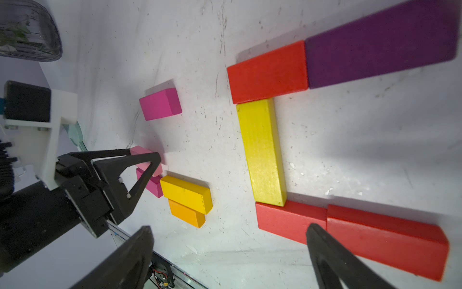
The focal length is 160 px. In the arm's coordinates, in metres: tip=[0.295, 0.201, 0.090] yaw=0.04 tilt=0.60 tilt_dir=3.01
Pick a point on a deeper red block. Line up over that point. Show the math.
Deeper red block: at (387, 240)
Going straight down, the gripper lands at: (269, 180)
Gap right in the picture ≈ 0.083 m
Gap up in the picture ≈ -0.014 m
Picture right, in the arm's axes = (cos(yaw), sin(yaw)) = (cos(0.04), sin(0.04)) = (0.999, 0.040)
Picture up, in the arm's axes = (-sin(yaw), cos(yaw)) = (-0.040, 0.999)
Move = gap right × picture right + gap up × picture up = 0.083 × (0.999, 0.040) + (-0.014) × (-0.040, 0.999) = (0.083, -0.011) m
Target = tip + move = (0.295, 0.201) + (0.083, -0.011) = (0.378, 0.190) m
Distance to move = √(0.083² + (-0.011)²) = 0.084 m
Lined up before moving (within 0.02 m)? 0.084 ≥ 0.02, so no
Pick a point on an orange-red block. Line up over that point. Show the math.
Orange-red block: at (268, 72)
Going straight down, the gripper lands at: (269, 180)
Gap right in the picture ≈ -0.007 m
Gap up in the picture ≈ 0.083 m
Picture right, in the arm's axes = (cos(yaw), sin(yaw)) = (cos(0.04), sin(0.04)) = (0.999, 0.040)
Picture up, in the arm's axes = (-sin(yaw), cos(yaw)) = (-0.040, 0.999)
Move = gap right × picture right + gap up × picture up = -0.007 × (0.999, 0.040) + 0.083 × (-0.040, 0.999) = (-0.010, 0.083) m
Target = tip + move = (0.295, 0.201) + (-0.010, 0.083) = (0.285, 0.284) m
Distance to move = √((-0.010)² + 0.083²) = 0.084 m
Lined up before moving (within 0.02 m)? 0.084 ≥ 0.02, so no
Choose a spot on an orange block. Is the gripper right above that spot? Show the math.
Orange block: at (186, 212)
Going straight down, the gripper lands at: (269, 180)
Gap right in the picture ≈ -0.117 m
Gap up in the picture ≈ -0.095 m
Picture right, in the arm's axes = (cos(yaw), sin(yaw)) = (cos(0.04), sin(0.04)) = (0.999, 0.040)
Picture up, in the arm's axes = (-sin(yaw), cos(yaw)) = (-0.040, 0.999)
Move = gap right × picture right + gap up × picture up = -0.117 × (0.999, 0.040) + (-0.095) × (-0.040, 0.999) = (-0.113, -0.100) m
Target = tip + move = (0.295, 0.201) + (-0.113, -0.100) = (0.182, 0.101) m
Distance to move = √((-0.113)² + (-0.100)²) = 0.151 m
Lined up (within 0.02 m)? 0.151 ≥ 0.02, so no
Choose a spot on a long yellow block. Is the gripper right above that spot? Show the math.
Long yellow block: at (262, 152)
Going straight down, the gripper lands at: (269, 180)
Gap right in the picture ≈ -0.007 m
Gap up in the picture ≈ 0.024 m
Picture right, in the arm's axes = (cos(yaw), sin(yaw)) = (cos(0.04), sin(0.04)) = (0.999, 0.040)
Picture up, in the arm's axes = (-sin(yaw), cos(yaw)) = (-0.040, 0.999)
Move = gap right × picture right + gap up × picture up = -0.007 × (0.999, 0.040) + 0.024 × (-0.040, 0.999) = (-0.008, 0.024) m
Target = tip + move = (0.295, 0.201) + (-0.008, 0.024) = (0.287, 0.225) m
Distance to move = √((-0.008)² + 0.024²) = 0.025 m
Lined up (within 0.02 m)? 0.025 ≥ 0.02, so no
